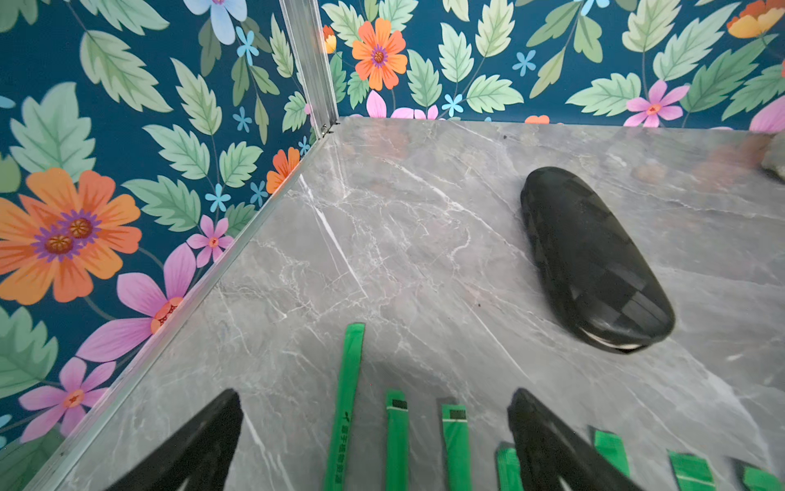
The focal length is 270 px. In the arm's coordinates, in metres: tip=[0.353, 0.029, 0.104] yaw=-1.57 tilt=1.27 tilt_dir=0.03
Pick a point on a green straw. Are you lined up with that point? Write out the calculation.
Green straw: at (353, 341)
Going straight down, the gripper lands at: (395, 458)
Offset right in the picture ~ -0.028 m
Offset up in the picture ~ 0.067 m
Picture right, in the arm's axes = (cos(yaw), sin(yaw)) = (cos(-1.57), sin(-1.57)) = (0.001, -1.000)
Picture up, in the arm's axes = (-sin(yaw), cos(yaw)) = (1.000, 0.001)
Move = offset right * picture right + offset up * picture up = -0.028 * (0.001, -1.000) + 0.067 * (1.000, 0.001) = (0.067, 0.028) m
New position = tip + move = (0.353, 0.029) + (0.067, 0.028) = (0.420, 0.057) m
Length of the move = sqrt(0.067**2 + 0.028**2) = 0.073 m
Lined up (within 0.02 m)? 0.073 >= 0.02, so no
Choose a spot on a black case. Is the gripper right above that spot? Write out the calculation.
Black case: at (603, 289)
Going straight down, the gripper lands at: (395, 458)
Offset right in the picture ~ 0.137 m
Offset up in the picture ~ 0.072 m
Picture right, in the arm's axes = (cos(yaw), sin(yaw)) = (cos(-1.57), sin(-1.57)) = (0.001, -1.000)
Picture up, in the arm's axes = (-sin(yaw), cos(yaw)) = (1.000, 0.001)
Move = offset right * picture right + offset up * picture up = 0.137 * (0.001, -1.000) + 0.072 * (1.000, 0.001) = (0.072, -0.137) m
New position = tip + move = (0.353, 0.029) + (0.072, -0.137) = (0.425, -0.108) m
Length of the move = sqrt(0.072**2 + (-0.137)**2) = 0.155 m
Lined up (within 0.02 m)? 0.155 >= 0.02, so no
